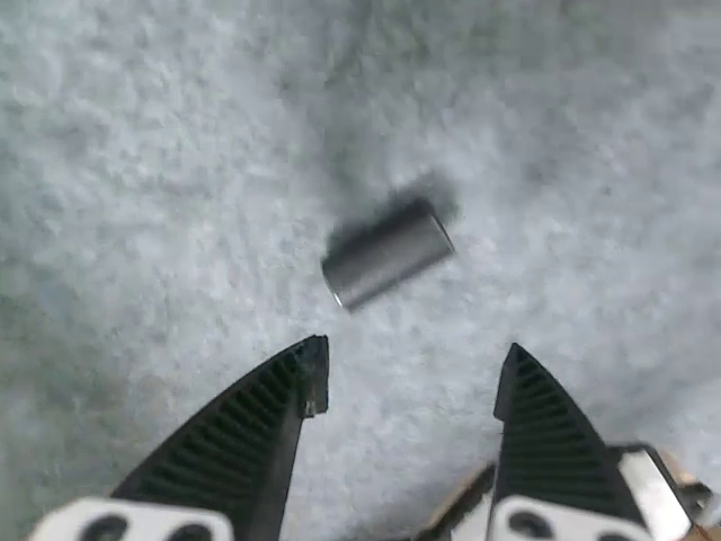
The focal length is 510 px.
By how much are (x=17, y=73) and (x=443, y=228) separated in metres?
0.107

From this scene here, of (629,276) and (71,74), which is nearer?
(71,74)

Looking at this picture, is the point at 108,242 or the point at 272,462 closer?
the point at 272,462

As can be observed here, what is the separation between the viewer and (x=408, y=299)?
0.163m

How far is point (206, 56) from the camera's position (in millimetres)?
116

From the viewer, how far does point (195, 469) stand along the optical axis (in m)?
0.086

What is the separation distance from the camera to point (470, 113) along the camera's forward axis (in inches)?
5.16

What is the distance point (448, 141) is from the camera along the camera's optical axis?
0.135 meters

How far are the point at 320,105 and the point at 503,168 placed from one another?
5.3 centimetres

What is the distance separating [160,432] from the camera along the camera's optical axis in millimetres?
182

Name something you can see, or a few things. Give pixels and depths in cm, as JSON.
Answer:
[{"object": "sleeve", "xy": [385, 254], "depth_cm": 13.4}, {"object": "carpet", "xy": [136, 169], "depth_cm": 12.9}]

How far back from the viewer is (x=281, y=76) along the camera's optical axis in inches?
4.74

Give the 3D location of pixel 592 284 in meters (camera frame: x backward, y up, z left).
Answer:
(-0.168, -0.005, -0.073)

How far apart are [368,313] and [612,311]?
85 millimetres

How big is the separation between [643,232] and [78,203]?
0.535 ft

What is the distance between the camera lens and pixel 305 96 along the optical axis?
0.124 meters

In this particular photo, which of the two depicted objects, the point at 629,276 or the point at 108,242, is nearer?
the point at 108,242

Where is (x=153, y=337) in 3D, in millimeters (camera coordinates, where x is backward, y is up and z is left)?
(-159, -21, 68)
